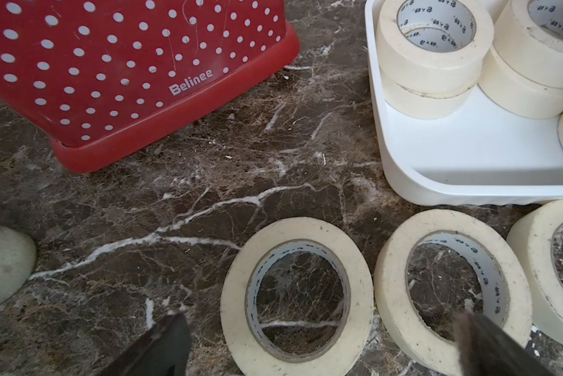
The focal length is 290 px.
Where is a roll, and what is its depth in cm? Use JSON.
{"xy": [288, 374], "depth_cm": 19.5}
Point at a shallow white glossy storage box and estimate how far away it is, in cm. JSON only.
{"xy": [483, 155], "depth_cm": 31.4}
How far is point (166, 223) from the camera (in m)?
0.275
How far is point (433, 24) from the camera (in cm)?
33.8
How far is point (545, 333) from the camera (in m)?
0.237
